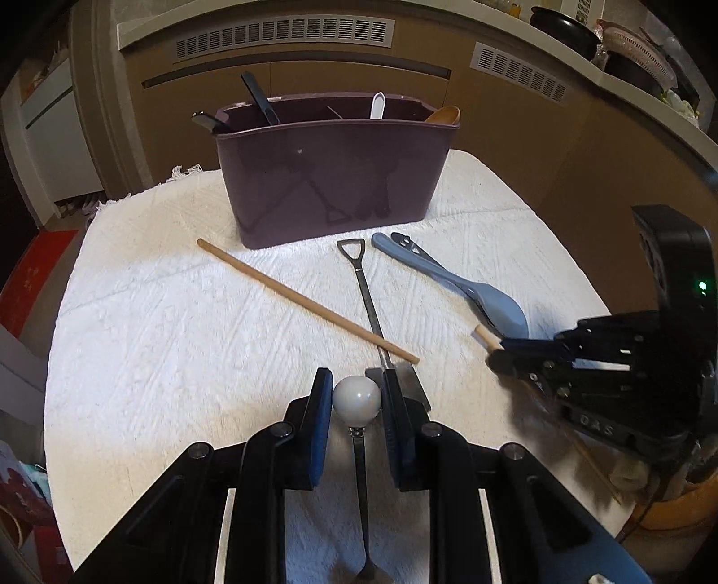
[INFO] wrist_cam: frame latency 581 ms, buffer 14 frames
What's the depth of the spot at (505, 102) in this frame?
487 mm.
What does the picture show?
A black gripper holds a utensil with a white ball on its end over a cloth-covered table with other utensils, sticks and a purple container, while another black gripper is at the right.
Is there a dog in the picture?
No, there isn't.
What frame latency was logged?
The logged frame latency was 581 ms.
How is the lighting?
Dim indoor light, brighter on the table
